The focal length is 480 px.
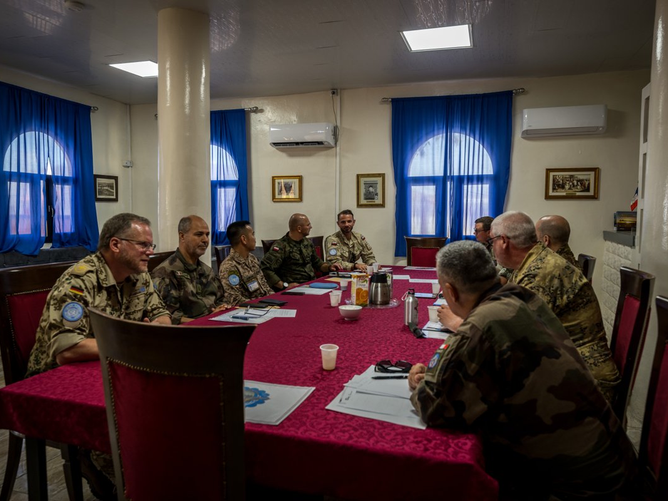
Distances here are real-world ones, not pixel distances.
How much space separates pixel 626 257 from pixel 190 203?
13.7ft

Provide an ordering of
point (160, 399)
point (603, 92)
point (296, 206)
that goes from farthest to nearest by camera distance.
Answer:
1. point (296, 206)
2. point (603, 92)
3. point (160, 399)

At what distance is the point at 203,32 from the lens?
13.5 feet

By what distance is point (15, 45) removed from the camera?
4.89 metres

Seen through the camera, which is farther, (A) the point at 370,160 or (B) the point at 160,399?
(A) the point at 370,160

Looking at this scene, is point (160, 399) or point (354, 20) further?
point (354, 20)

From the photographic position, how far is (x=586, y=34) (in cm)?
454

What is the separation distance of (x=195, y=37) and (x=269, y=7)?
2.23ft

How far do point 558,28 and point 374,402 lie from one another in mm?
4438

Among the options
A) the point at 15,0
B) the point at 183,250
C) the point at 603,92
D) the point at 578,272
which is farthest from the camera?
the point at 603,92

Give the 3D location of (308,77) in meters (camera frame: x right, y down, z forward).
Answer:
(-0.32, -2.19, 6.02)

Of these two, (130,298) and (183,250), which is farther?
(183,250)

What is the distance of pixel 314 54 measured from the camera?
513cm

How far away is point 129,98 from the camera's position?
709 centimetres

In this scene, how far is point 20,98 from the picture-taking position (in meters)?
5.73

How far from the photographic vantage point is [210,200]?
13.7ft

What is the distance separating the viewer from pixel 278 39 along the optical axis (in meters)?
4.70

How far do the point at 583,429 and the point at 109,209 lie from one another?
736 centimetres

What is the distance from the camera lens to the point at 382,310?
2.58 metres

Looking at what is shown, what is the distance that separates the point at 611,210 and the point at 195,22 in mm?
5071

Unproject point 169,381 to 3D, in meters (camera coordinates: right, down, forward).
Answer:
(-0.33, 0.26, 0.96)

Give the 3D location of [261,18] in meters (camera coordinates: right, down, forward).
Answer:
(-0.64, -2.05, 4.20)

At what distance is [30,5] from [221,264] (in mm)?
2745
